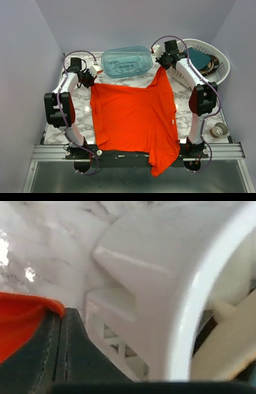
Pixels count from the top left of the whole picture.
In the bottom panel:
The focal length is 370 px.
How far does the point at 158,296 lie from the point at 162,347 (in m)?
0.03

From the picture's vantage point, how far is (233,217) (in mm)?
161

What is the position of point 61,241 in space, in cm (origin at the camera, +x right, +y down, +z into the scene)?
(-5.4, -4.5, 29.2)

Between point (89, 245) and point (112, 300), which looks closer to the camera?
point (112, 300)

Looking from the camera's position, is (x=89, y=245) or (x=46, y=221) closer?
(x=46, y=221)

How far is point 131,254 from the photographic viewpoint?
0.785 feet

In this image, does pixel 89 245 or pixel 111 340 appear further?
pixel 89 245

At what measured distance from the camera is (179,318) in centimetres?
16.1

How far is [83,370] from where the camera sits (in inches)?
3.42

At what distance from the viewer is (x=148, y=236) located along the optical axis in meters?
0.24

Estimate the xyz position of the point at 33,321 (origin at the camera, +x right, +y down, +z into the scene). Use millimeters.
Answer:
(-43, 11, 164)

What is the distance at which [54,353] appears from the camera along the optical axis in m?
0.10

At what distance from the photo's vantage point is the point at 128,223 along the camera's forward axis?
28.6cm

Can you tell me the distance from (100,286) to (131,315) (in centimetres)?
9.7

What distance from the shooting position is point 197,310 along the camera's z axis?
0.16 metres

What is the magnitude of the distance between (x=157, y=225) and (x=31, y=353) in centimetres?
16.7

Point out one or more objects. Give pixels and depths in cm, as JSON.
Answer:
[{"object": "white basket", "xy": [216, 241], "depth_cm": 15.9}]
